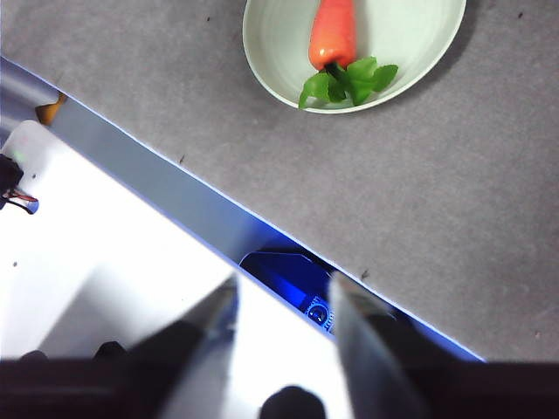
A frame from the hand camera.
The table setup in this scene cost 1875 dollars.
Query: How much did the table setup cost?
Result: 1875 dollars.
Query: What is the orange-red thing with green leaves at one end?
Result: It looks like a carrot, probably a toy one.
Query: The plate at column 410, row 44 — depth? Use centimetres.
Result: About 34.5 centimeters
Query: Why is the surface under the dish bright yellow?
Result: It isn't yellow; it's grey.
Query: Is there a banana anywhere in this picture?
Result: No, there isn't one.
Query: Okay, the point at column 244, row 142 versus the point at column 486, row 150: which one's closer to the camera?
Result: The point at column 486, row 150
